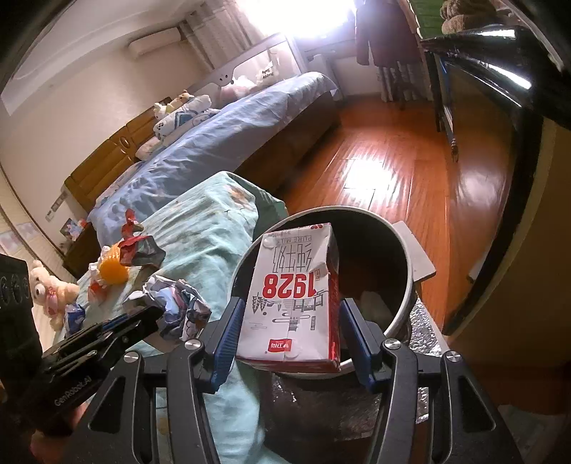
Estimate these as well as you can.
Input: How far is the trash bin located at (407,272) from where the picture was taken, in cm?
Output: 16.8 centimeters.
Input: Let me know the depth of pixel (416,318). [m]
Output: 0.332 meters.
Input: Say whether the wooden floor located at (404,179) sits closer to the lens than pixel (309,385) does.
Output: No.
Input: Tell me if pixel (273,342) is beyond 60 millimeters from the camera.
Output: Yes.
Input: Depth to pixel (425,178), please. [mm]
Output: 869 millimeters.
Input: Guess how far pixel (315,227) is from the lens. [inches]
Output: 5.2 inches.
